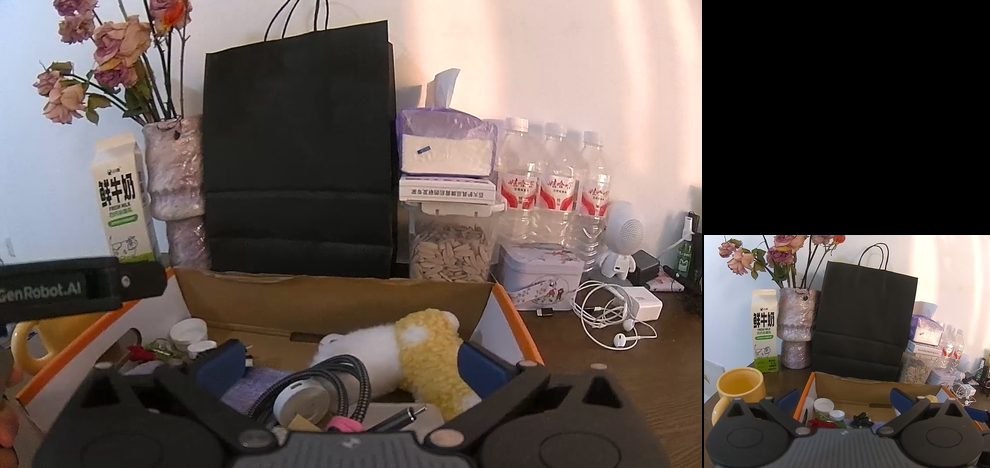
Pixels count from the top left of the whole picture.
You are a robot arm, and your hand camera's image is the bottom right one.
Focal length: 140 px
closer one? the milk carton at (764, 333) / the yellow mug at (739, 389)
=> yellow mug
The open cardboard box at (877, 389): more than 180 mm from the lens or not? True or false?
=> true
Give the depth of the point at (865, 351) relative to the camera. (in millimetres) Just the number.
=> 395
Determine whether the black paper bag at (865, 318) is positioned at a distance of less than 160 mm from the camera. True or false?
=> false
